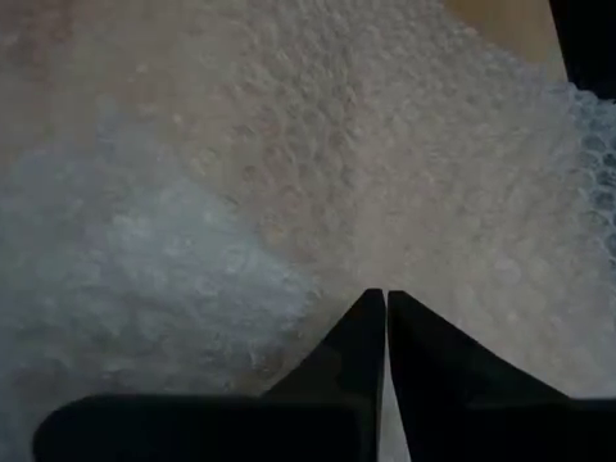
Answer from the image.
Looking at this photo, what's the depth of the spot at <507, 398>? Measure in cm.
~5.4 cm
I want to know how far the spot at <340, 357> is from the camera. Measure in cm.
~6.8 cm
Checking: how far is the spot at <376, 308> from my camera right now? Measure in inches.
~3.6 in
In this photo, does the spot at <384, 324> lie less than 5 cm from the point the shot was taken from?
no
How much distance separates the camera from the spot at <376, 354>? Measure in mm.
~71 mm
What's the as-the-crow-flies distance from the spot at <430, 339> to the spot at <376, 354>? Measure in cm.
~1.1 cm
